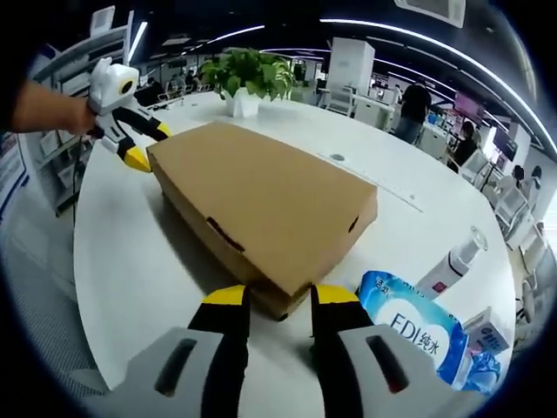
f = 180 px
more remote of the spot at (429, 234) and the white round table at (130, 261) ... the spot at (429, 234)
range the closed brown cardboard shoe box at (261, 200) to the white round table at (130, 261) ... 19.9 centimeters
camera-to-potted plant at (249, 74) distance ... 51.3 centimeters
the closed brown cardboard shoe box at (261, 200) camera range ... 14.5 centimeters
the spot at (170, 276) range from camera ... 17.4 centimeters
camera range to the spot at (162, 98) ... 366.1 centimeters
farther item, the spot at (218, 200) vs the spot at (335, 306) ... the spot at (218, 200)
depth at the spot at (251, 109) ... 66.4 centimeters
